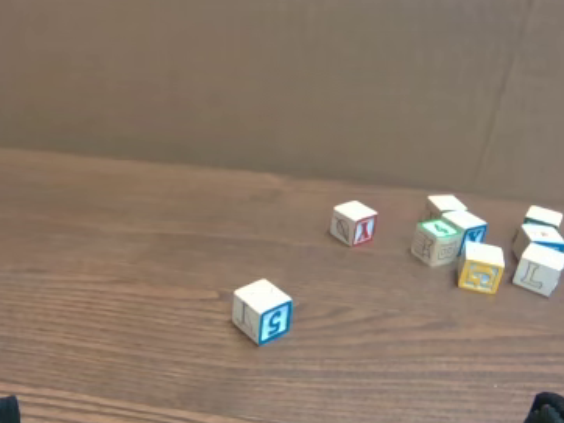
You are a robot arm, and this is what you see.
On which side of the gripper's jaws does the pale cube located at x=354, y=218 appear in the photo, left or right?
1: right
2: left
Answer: 1
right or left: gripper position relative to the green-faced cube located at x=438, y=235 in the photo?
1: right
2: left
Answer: 2
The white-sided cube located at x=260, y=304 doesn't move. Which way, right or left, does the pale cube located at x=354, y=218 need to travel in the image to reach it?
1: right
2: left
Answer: 2
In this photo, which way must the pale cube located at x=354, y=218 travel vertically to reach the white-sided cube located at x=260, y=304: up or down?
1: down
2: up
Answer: 1
